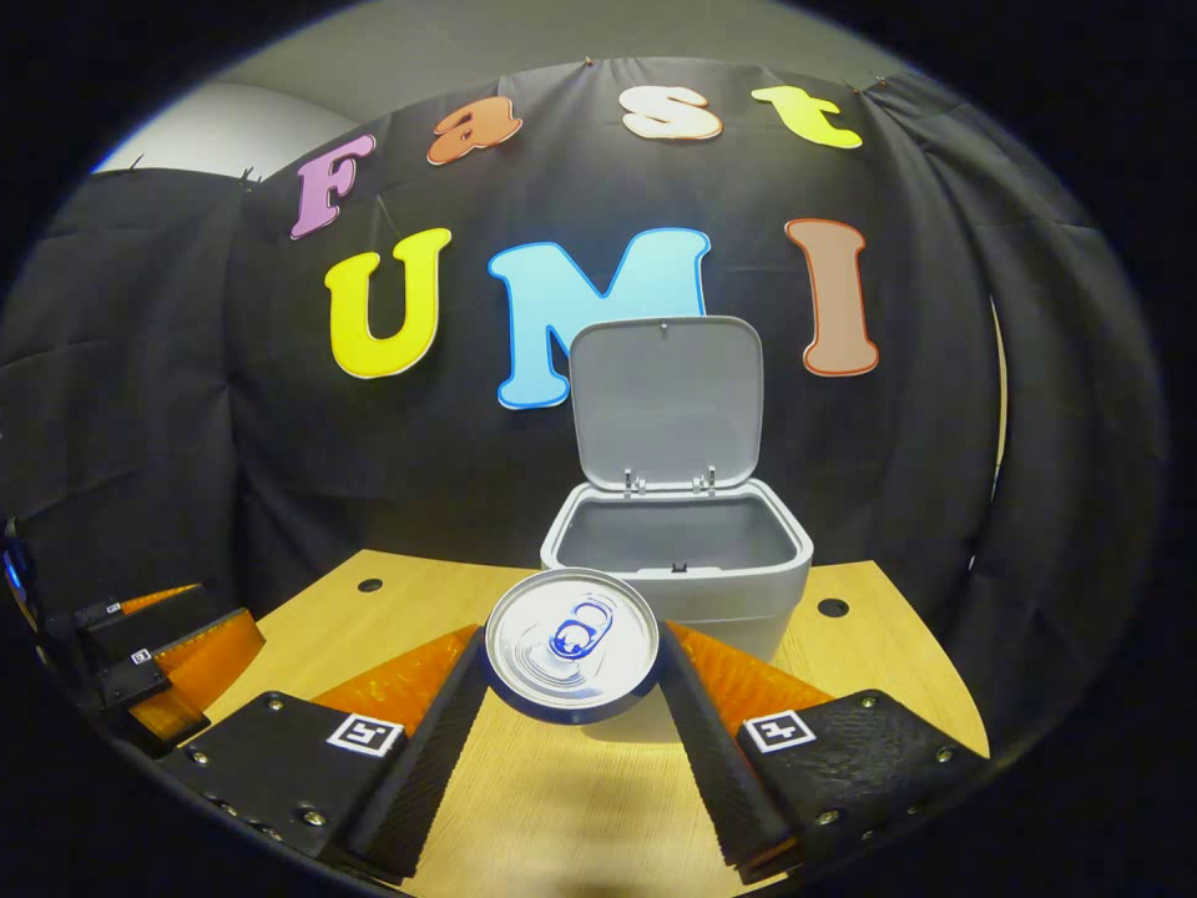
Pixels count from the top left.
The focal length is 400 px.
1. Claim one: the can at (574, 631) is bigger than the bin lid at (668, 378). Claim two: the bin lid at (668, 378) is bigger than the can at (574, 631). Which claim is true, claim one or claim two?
claim two
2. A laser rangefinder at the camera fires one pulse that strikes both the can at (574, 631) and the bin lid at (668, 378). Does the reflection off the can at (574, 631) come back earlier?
yes
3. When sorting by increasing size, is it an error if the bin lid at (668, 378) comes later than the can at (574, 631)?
no
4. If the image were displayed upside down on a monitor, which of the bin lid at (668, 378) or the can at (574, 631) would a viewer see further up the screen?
the can
